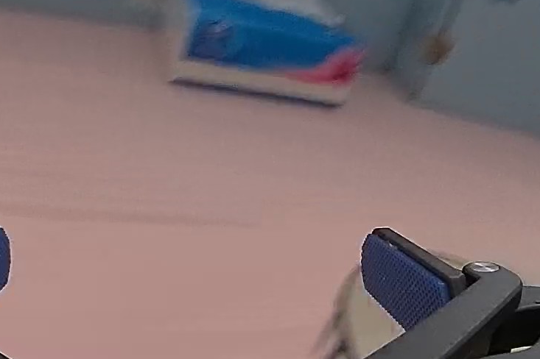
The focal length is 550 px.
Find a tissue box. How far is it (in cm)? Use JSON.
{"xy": [221, 40], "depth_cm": 42.2}
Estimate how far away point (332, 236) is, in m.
0.316
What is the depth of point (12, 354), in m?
0.194
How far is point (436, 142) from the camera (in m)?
0.478
